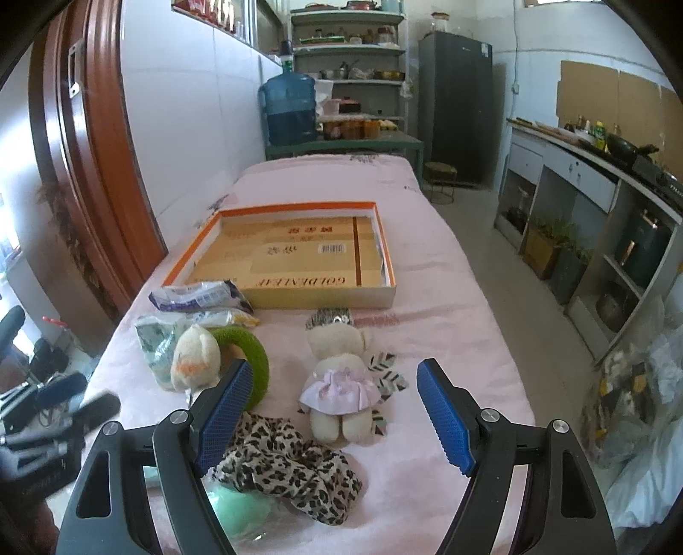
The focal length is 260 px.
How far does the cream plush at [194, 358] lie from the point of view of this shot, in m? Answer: Roughly 0.156 m from the viewpoint.
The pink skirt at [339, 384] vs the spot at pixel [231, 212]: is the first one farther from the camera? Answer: No.
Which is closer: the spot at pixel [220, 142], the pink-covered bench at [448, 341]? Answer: The pink-covered bench at [448, 341] is the nearer one.
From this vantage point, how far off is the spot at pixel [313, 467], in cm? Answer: About 15.7 cm.
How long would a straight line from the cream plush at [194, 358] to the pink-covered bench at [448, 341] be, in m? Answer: 0.239 m or so.
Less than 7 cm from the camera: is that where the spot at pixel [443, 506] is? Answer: No.
